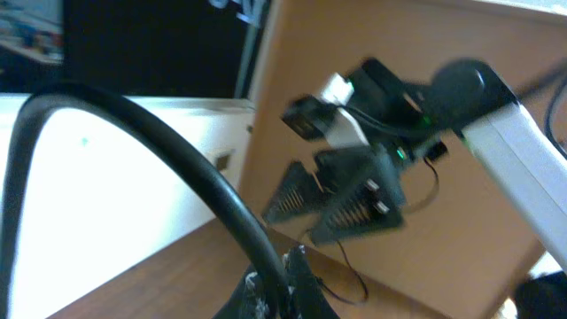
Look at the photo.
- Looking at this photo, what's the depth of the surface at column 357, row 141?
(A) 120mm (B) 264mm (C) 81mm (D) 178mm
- (B)
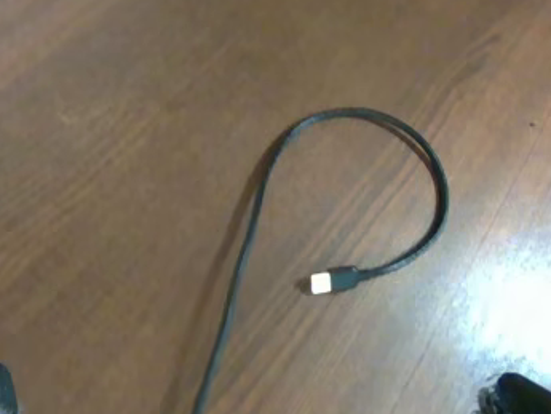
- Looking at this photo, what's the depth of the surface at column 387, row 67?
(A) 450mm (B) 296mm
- (A)
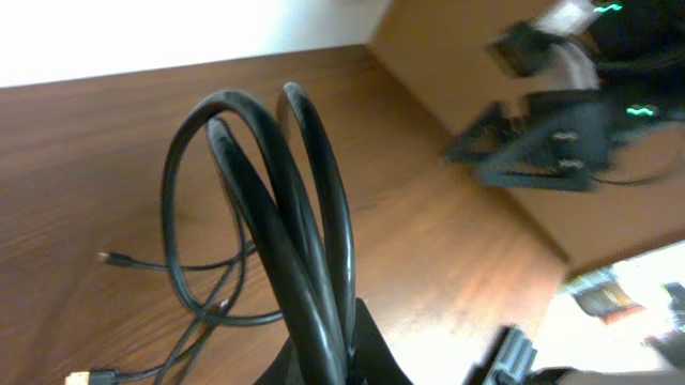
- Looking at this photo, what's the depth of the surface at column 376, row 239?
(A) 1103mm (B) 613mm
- (B)
